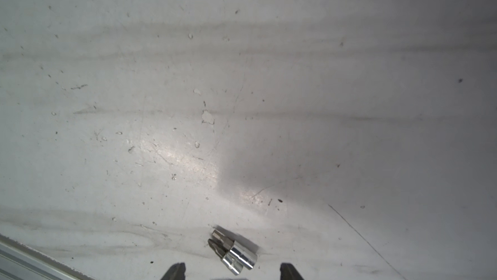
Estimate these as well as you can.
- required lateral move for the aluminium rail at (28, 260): left
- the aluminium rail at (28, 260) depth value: 18.8 cm
